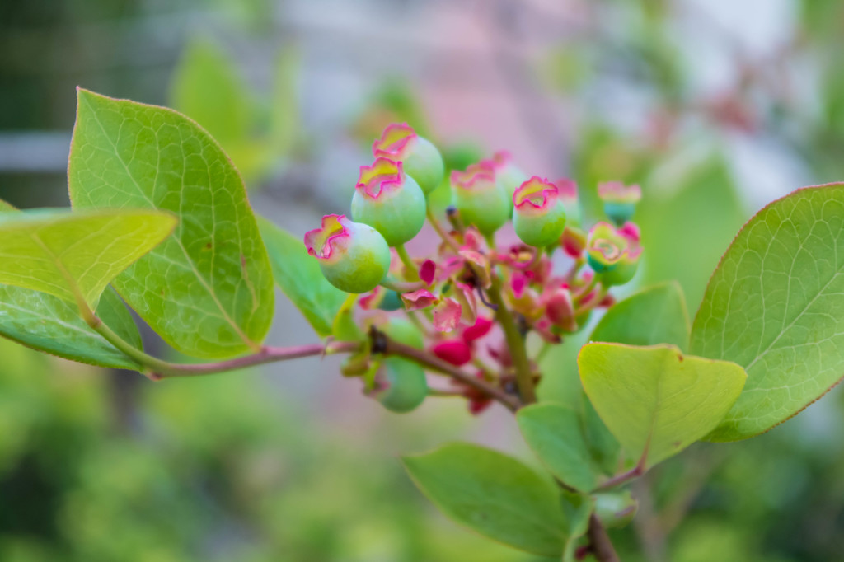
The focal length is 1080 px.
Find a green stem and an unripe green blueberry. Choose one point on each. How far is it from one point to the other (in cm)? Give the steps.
Green stem: at (215, 367), depth: about 12.8 cm
Unripe green blueberry: at (389, 201), depth: about 11.7 cm
Gap across the image: about 2.8 cm
Depth gap = 12.8 - 11.7 = 1.1 cm
Straight-line distance = sqrt(gap across the image^2 + depth gap^2) = sqrt(2.8^2 + 1.1^2) = 3.0 cm
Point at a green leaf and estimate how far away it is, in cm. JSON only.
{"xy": [208, 231], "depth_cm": 12.6}
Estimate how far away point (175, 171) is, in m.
0.123
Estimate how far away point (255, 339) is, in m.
0.134
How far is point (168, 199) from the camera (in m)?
0.124
